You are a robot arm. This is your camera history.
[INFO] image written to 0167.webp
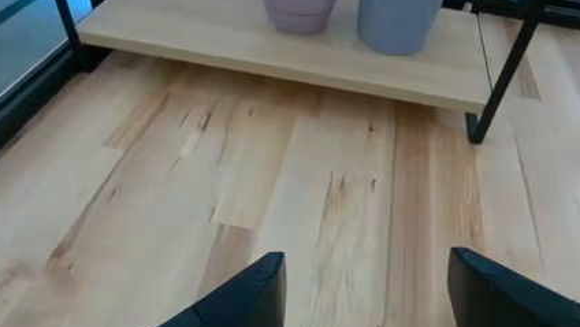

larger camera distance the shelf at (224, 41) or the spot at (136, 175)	The shelf at (224, 41).
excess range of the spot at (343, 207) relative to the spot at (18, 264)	2.1 in.
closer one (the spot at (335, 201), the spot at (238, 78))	The spot at (335, 201).
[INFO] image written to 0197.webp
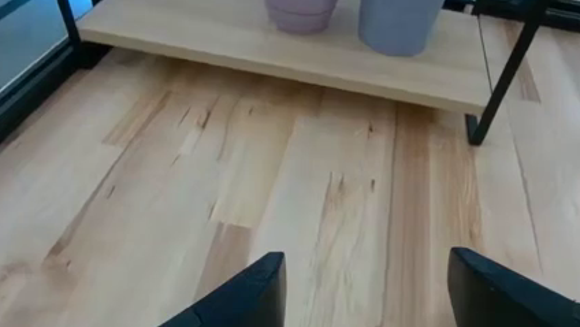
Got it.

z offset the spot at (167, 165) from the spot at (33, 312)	3.9 in.
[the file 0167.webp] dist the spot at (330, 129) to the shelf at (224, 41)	5.2 in.
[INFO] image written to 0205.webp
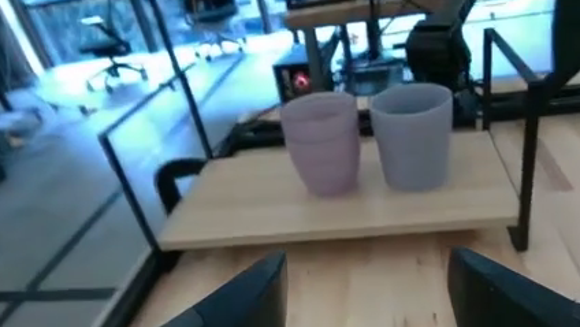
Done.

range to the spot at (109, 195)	102.1 in.
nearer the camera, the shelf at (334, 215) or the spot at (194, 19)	The shelf at (334, 215).
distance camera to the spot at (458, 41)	25.2 in.
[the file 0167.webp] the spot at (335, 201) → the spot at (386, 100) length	6.3 in.
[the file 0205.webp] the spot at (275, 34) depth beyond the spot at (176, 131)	70.4 in.
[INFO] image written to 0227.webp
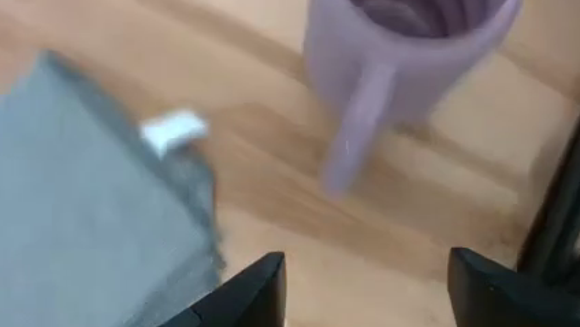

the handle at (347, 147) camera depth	7.2 in.
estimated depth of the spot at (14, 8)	11.3 in.
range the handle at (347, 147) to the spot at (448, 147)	4.5 in.
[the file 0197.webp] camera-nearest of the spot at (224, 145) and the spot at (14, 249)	The spot at (14, 249).
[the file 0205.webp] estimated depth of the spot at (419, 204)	18.3 in.
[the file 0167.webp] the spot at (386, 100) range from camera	18.5 in.
